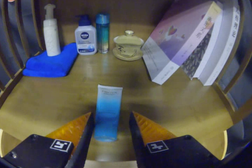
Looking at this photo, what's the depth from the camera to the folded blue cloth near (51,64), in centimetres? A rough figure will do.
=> approx. 25 centimetres
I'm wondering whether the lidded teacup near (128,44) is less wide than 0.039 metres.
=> no
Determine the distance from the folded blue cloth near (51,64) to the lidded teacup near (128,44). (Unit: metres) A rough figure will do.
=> approx. 0.20 metres
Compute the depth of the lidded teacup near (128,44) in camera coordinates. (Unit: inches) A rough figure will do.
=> approx. 11 inches
